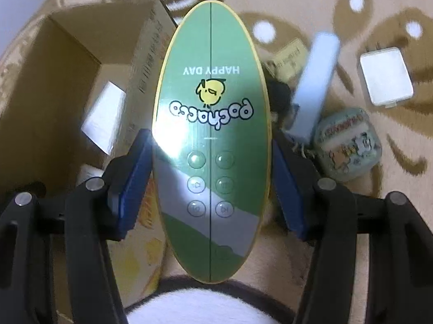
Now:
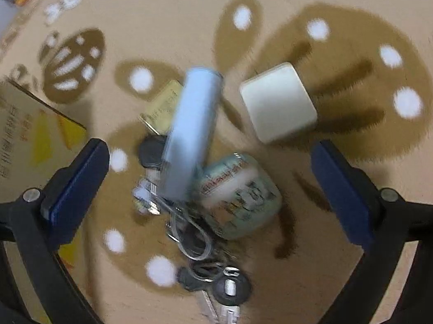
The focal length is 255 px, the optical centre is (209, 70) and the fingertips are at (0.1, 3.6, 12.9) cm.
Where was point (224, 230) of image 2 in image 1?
[337, 170]
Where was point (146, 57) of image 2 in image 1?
[269, 13]
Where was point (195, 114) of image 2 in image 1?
[324, 71]
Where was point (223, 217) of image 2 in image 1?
[340, 159]
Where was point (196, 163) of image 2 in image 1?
[319, 111]
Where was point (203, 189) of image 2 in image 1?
[327, 133]
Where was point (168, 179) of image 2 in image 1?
[296, 120]
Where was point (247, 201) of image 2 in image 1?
[359, 147]
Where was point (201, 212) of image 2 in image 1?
[317, 153]
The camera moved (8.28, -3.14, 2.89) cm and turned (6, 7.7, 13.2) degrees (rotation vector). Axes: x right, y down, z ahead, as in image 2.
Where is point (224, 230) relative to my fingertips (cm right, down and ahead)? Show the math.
In image 1: (337, 170)
Lens distortion: too large to triangulate
Depth by eye ~ 14.2 cm
Right of the camera ~ 1.0 cm
Down from the camera ~ 10.5 cm
Offset = (right, down, depth) - fingertips = (1.0, 10.5, 14.2) - (0.1, 3.6, 12.9) = (0.9, 6.9, 1.3) cm
Is that point where the fingertips would close? no
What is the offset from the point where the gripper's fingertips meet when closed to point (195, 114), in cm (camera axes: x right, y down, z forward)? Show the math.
In image 1: (324, 71)
Lens distortion: too large to triangulate
Depth by eye ~ 19.3 cm
Right of the camera = (x - centre x) * depth / focal length = (195 - 209) * 19.3 / 255 = -1.1 cm
Down from the camera = (y - centre y) * depth / focal length = (114 - 70) * 19.3 / 255 = 3.3 cm
Offset = (right, down, depth) - fingertips = (-1.1, 3.3, 19.3) - (0.1, 3.6, 12.9) = (-1.2, -0.3, 6.4) cm
Is that point where the fingertips would close? no
